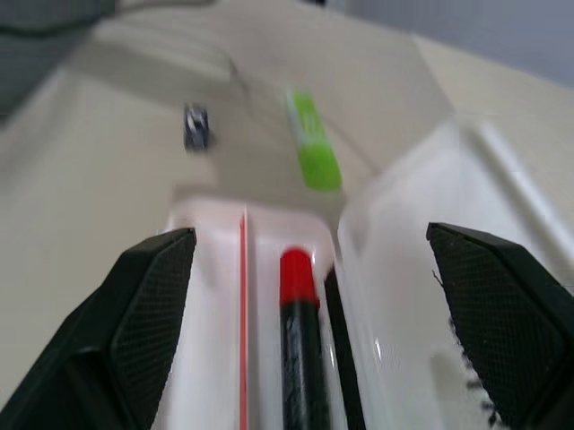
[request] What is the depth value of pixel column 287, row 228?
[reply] 21.6 cm
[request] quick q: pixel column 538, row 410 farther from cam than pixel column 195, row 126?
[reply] nope
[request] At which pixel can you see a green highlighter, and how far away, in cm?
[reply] column 314, row 139, 27.6 cm
